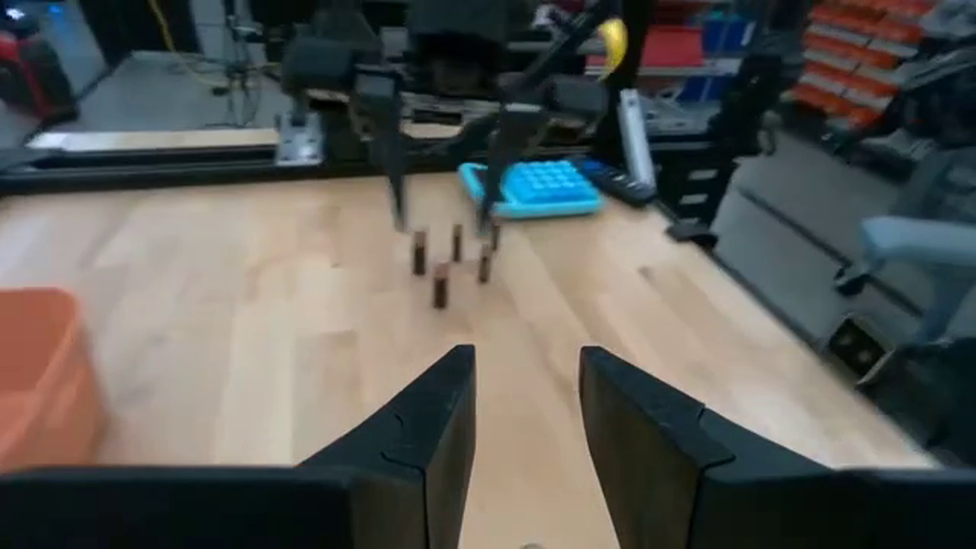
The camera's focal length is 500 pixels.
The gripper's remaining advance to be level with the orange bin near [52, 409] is 11 centimeters.
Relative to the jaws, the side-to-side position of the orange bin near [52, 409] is 23 centimeters left.
